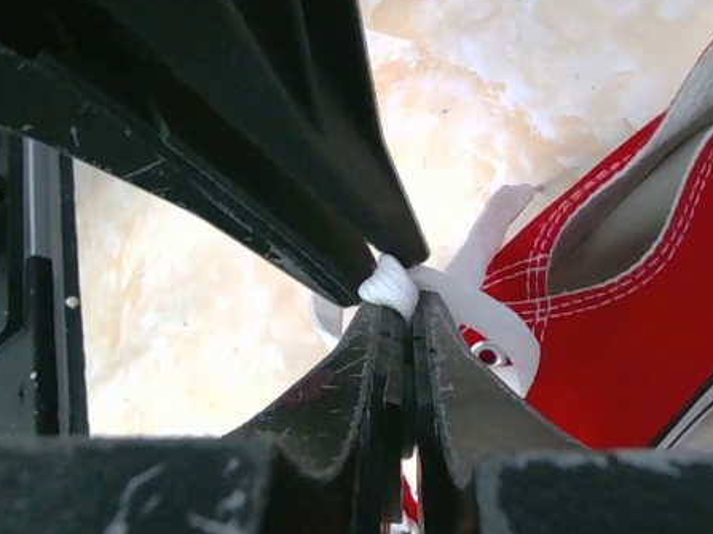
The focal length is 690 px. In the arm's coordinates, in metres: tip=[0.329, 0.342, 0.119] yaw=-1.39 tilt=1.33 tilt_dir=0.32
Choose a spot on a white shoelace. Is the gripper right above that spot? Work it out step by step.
White shoelace: at (394, 286)
Where the gripper would land: (407, 307)
Error right in the picture ≈ 0.005 m
Error up in the picture ≈ 0.000 m
Picture right, in the arm's axes = (cos(yaw), sin(yaw)) = (cos(-1.39), sin(-1.39)) = (0.180, -0.984)
Picture up, in the arm's axes = (-sin(yaw), cos(yaw)) = (0.984, 0.180)
Move = error right · picture right + error up · picture up = 0.005 · (0.180, -0.984) + 0.000 · (0.984, 0.180) = (0.001, -0.005) m
Target = tip + move = (0.329, 0.342) + (0.001, -0.005) = (0.330, 0.337) m
Distance to move = √(0.001² + (-0.005)²) = 0.005 m
Lined up (within 0.02 m)? 0.005 < 0.02, so yes
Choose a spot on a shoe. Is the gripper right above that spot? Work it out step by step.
Shoe: at (681, 267)
Where the gripper would land: (407, 307)
Error right in the picture ≈ 0.050 m
Error up in the picture ≈ 0.014 m
Picture right, in the arm's axes = (cos(yaw), sin(yaw)) = (cos(-1.39), sin(-1.39)) = (0.180, -0.984)
Picture up, in the arm's axes = (-sin(yaw), cos(yaw)) = (0.984, 0.180)
Move = error right · picture right + error up · picture up = 0.050 · (0.180, -0.984) + 0.014 · (0.984, 0.180) = (0.023, -0.047) m
Target = tip + move = (0.329, 0.342) + (0.023, -0.047) = (0.352, 0.295) m
Distance to move = √(0.023² + (-0.047)²) = 0.052 m
Lined up (within 0.02 m)? 0.052 ≥ 0.02, so no
